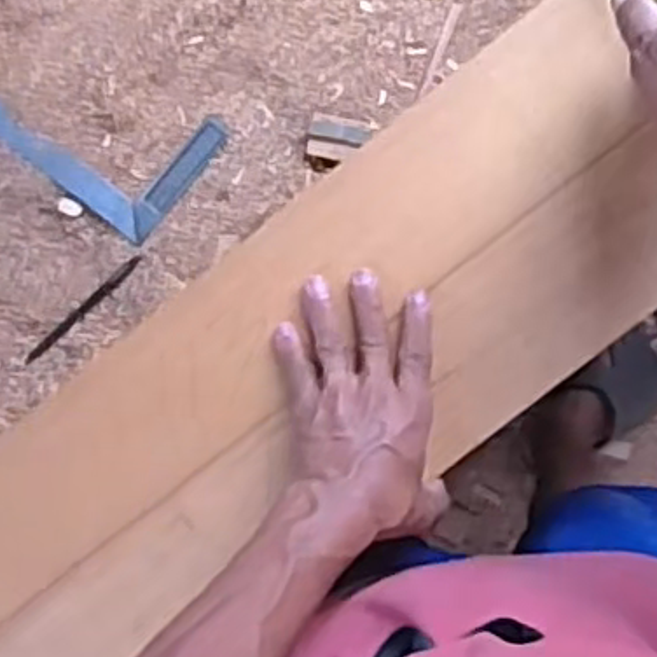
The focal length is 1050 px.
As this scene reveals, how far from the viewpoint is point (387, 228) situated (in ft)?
2.35

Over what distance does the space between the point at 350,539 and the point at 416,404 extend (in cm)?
9.9

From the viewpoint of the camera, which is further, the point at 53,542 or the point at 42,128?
the point at 42,128

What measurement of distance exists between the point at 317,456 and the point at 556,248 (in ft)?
0.69

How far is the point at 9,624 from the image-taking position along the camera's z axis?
0.77 m

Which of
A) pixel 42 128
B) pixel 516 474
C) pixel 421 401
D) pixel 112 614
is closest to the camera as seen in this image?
pixel 421 401

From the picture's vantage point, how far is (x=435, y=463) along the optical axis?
2.334 feet

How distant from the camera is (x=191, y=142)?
3.184 ft

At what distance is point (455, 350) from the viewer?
714 mm

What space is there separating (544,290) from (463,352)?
0.07 metres

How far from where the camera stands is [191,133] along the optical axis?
97.7 centimetres

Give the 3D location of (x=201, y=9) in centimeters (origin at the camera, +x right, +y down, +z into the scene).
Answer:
(-11.4, -28.9, 96.6)

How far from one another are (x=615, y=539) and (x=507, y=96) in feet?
1.19

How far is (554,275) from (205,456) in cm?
27.5

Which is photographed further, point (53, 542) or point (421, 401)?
point (53, 542)

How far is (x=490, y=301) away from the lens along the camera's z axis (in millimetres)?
708

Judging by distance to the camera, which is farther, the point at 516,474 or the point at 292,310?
the point at 516,474

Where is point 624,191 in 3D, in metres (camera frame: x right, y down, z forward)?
(0.196, -0.091, 0.682)

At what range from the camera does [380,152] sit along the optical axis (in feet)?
2.34

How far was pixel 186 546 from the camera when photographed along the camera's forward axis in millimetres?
751

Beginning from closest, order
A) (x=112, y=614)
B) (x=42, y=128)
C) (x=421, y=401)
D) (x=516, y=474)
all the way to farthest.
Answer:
1. (x=421, y=401)
2. (x=112, y=614)
3. (x=42, y=128)
4. (x=516, y=474)

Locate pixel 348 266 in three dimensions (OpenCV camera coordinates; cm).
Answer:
(1.4, -4.2, 71.9)

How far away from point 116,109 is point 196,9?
0.12 metres
